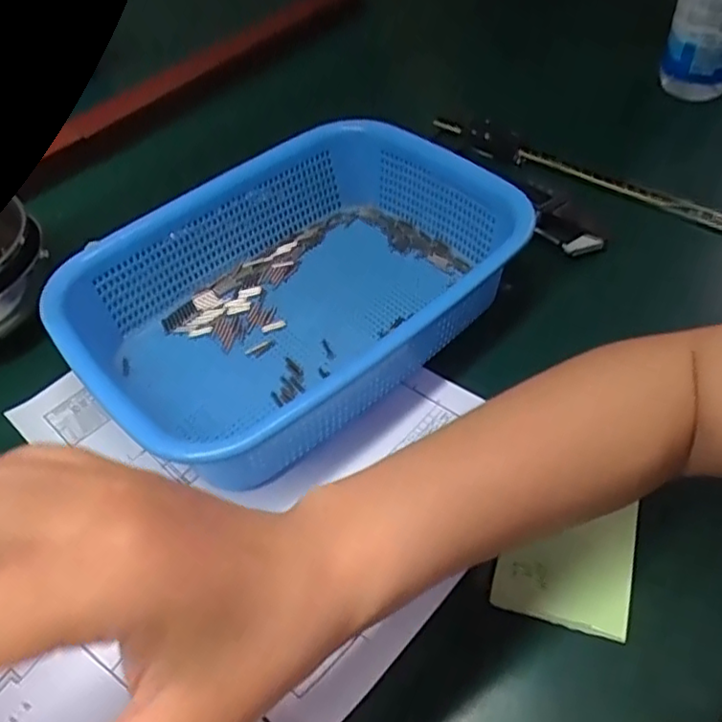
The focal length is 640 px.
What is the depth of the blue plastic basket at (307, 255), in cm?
42.9
